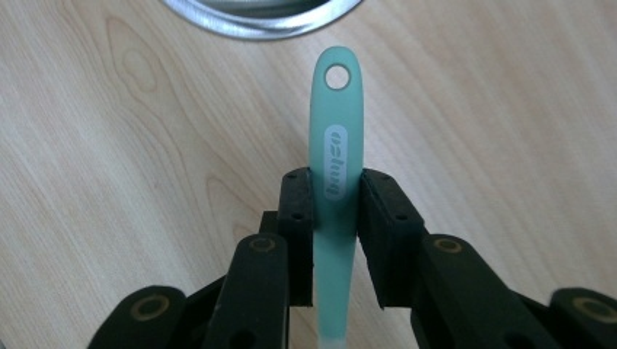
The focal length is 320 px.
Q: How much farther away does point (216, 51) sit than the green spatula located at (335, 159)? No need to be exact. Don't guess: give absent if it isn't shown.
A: approx. 7 centimeters
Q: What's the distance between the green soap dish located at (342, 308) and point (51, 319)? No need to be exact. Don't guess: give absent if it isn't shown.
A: absent
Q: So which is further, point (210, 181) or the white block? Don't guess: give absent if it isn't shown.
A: absent
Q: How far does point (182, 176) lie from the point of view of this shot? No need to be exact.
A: approx. 16 centimeters
